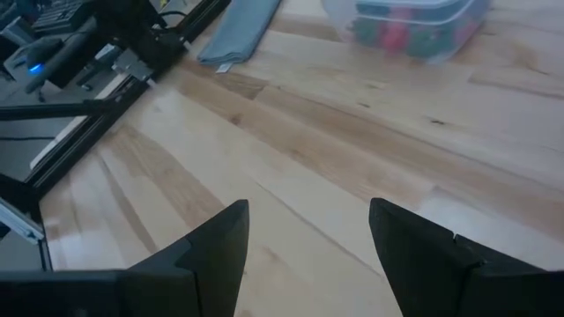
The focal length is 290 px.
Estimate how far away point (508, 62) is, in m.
0.27
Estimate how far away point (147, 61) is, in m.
0.57
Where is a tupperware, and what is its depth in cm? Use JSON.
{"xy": [424, 29], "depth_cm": 27.0}
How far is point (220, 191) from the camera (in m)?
0.35
